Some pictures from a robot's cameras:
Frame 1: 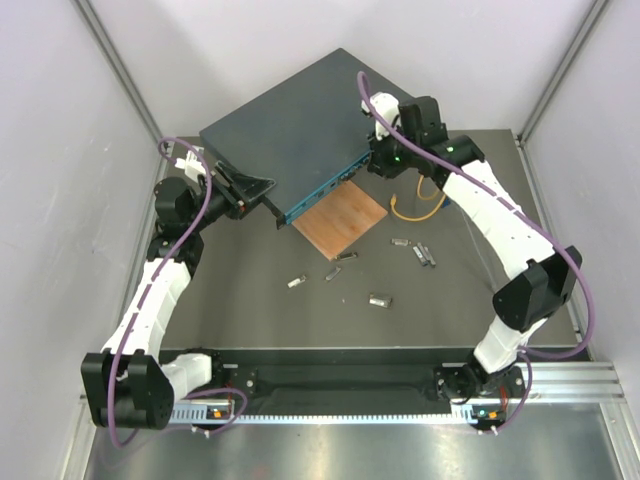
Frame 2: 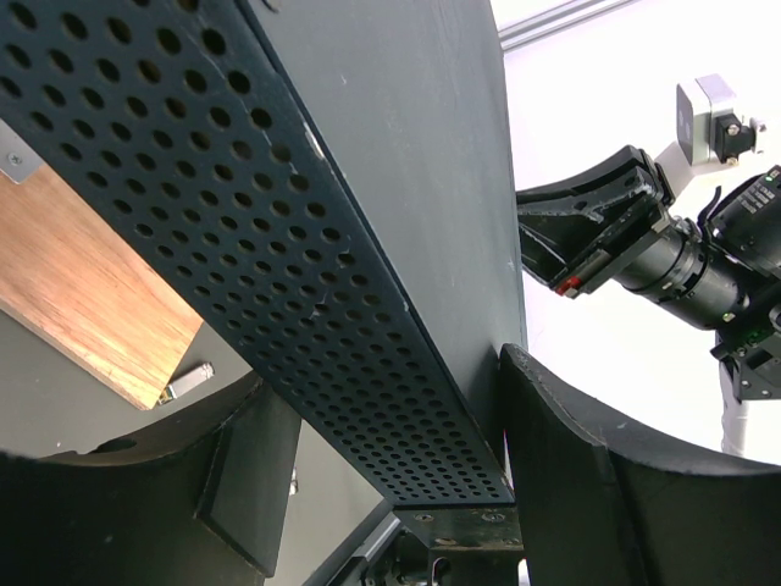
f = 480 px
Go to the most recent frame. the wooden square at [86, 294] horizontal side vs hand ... left
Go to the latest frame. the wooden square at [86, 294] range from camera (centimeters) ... 33.8
